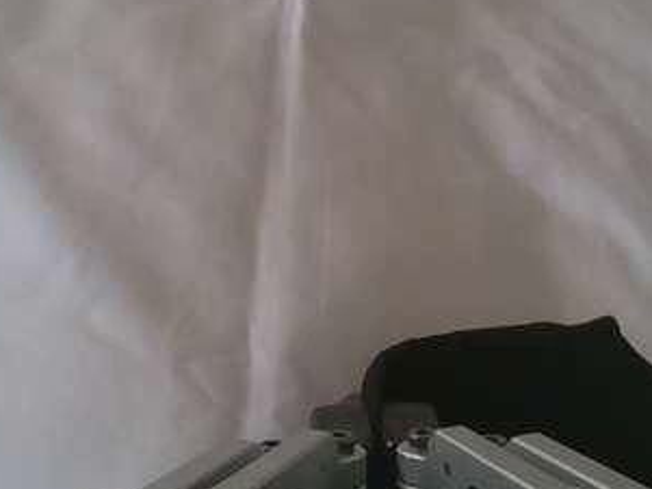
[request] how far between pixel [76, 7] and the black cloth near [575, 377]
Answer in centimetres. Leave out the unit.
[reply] 23
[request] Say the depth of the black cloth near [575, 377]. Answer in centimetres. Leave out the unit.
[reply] 28
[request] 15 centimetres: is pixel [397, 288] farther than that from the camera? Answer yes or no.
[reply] Yes
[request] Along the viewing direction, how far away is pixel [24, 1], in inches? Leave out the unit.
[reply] 13
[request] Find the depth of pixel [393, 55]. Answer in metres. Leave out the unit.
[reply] 0.38
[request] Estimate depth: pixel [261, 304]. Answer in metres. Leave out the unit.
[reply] 0.24
